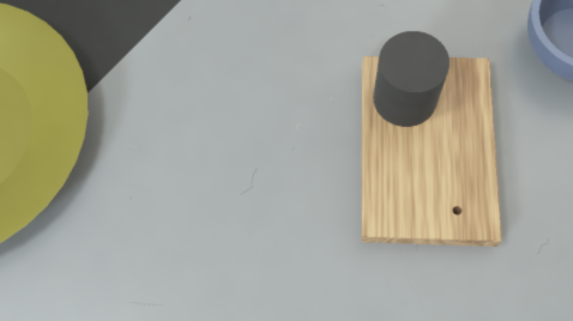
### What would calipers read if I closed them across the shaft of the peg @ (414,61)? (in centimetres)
3.5

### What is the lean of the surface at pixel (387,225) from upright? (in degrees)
90

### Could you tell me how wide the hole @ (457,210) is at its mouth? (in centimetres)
0.5

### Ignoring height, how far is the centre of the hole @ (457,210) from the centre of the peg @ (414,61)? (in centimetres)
6.8

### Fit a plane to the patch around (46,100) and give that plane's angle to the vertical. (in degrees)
67

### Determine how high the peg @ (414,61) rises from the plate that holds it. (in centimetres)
4.1

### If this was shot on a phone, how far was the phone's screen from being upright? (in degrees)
68

